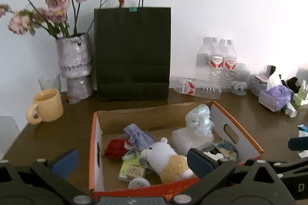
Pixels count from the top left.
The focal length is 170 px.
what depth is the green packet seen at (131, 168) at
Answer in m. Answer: 0.312 m, roughly.
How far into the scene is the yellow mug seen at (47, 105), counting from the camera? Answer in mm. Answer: Maybe 488 mm.
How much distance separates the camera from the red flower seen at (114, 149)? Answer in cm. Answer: I'd say 35.7 cm.
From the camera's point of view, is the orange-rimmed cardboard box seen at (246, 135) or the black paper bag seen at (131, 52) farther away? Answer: The black paper bag is more distant.
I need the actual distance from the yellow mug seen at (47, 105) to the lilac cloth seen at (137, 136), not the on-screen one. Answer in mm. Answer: ~302 mm
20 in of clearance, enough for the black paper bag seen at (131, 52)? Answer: yes
